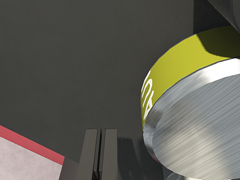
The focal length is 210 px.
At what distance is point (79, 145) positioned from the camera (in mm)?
162

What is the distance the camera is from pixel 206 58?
81mm

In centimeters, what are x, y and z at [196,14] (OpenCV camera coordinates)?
(3.5, -3.5, 9.6)

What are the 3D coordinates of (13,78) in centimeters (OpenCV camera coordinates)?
(-6.2, -0.7, 12.2)

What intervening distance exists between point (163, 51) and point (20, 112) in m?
0.101

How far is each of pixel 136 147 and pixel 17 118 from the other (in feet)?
0.291

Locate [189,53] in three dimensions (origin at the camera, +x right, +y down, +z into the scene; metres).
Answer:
(0.030, -0.015, 0.089)

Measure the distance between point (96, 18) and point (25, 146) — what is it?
5.416 feet

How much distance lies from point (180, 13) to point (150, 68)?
3.2 cm

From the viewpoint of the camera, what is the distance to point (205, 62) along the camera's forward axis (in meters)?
0.080

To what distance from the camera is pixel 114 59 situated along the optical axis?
0.368ft

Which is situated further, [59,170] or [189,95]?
[59,170]

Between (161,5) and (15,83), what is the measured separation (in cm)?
9.3

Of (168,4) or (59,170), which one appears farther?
(59,170)

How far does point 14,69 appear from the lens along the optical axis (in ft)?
0.388

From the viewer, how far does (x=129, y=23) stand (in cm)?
10.0

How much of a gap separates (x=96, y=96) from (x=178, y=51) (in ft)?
0.190

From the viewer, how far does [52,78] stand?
121mm

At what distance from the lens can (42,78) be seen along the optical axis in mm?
121

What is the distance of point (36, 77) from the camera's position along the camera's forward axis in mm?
121
